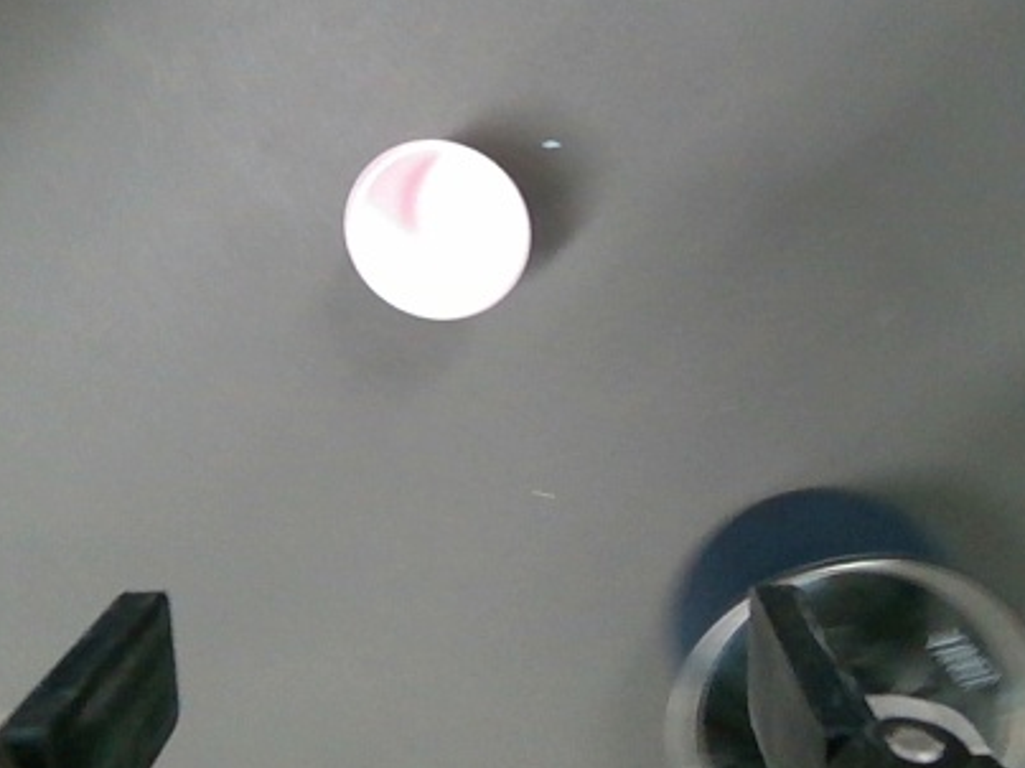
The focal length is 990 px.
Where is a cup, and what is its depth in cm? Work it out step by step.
Position in the image: (436, 232)
Endpoints: (344, 230), (530, 230)
Apparent span = 530 - 344 = 186 px
Real span ≈ 8.0 cm
Depth = focal length * real span / apparent span = 990 * 8.0 / 186 = 42.6 cm
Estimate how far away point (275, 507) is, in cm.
53.5
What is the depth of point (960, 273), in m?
0.506
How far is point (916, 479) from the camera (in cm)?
53.2
